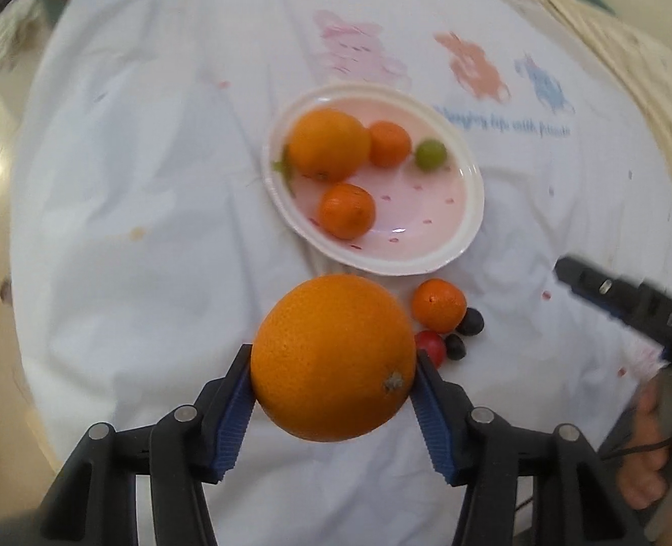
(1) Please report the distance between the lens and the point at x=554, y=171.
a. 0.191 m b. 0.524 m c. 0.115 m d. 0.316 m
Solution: d
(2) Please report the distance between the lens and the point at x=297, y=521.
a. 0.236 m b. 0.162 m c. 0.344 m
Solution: b
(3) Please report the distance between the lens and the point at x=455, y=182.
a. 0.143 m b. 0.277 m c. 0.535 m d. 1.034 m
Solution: b
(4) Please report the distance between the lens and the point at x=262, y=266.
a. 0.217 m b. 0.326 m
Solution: a
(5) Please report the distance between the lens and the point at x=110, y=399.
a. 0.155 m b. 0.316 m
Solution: a
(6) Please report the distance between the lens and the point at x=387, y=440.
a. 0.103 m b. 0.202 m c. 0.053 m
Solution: b
